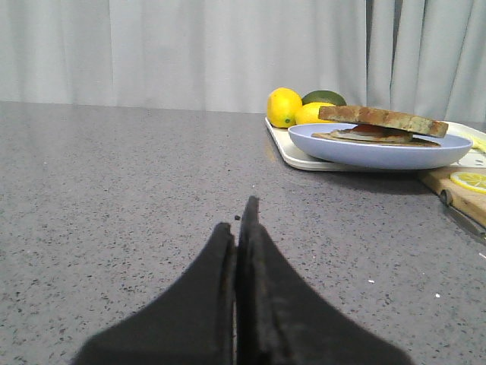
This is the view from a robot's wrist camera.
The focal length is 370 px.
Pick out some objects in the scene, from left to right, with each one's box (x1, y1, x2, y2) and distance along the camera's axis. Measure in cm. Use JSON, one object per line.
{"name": "white tray", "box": [265, 118, 486, 172], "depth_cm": 52.6}
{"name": "yellow lemon", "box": [267, 87, 302, 129], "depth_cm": 64.0}
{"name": "light blue bowl", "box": [288, 123, 472, 170], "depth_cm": 39.6}
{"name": "yellow lemon", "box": [295, 102, 335, 125], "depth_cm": 60.5}
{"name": "green avocado", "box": [302, 90, 347, 106], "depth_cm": 65.0}
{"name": "sandwich", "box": [312, 106, 448, 147], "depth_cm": 46.2}
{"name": "wooden cutting board", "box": [418, 167, 486, 227], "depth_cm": 36.3}
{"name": "lemon slice", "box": [450, 172, 486, 194], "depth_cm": 40.8}

